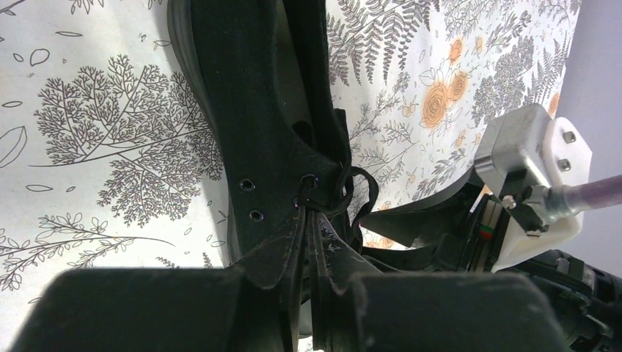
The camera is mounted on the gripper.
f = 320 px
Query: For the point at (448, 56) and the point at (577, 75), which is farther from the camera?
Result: The point at (577, 75), I'd say.
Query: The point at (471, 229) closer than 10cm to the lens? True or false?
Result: False
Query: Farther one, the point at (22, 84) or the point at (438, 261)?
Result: The point at (438, 261) lies farther out.
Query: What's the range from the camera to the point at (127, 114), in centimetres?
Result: Somewhere near 15.4cm.
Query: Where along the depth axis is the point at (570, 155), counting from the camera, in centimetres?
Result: Roughly 13.6cm from the viewpoint.
